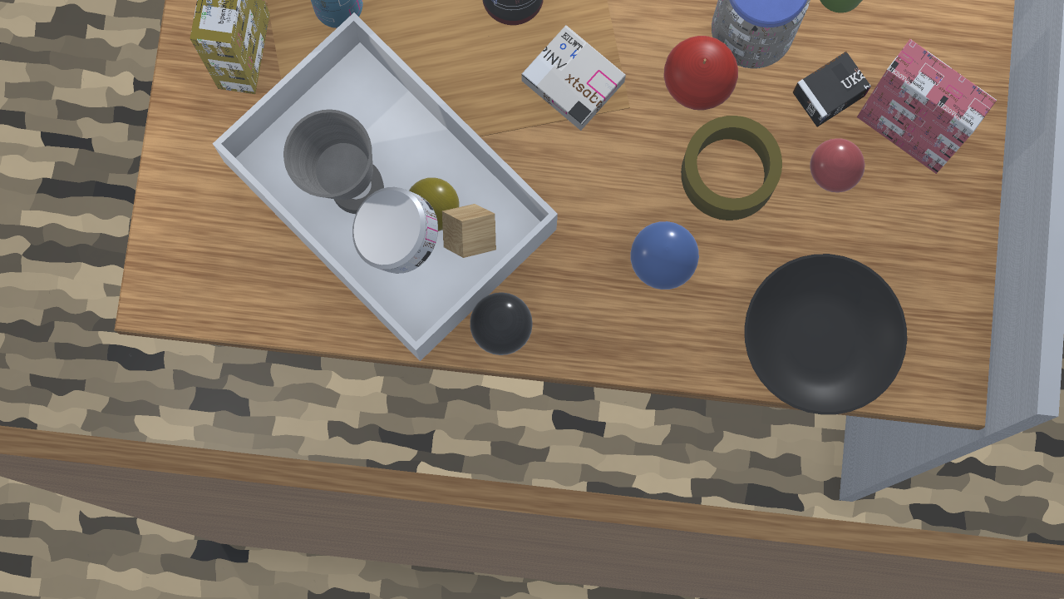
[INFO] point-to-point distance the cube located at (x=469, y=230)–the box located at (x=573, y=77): 0.7 ft
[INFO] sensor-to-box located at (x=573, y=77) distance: 6.5 ft
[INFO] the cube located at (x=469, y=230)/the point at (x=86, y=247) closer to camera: the cube located at (x=469, y=230)
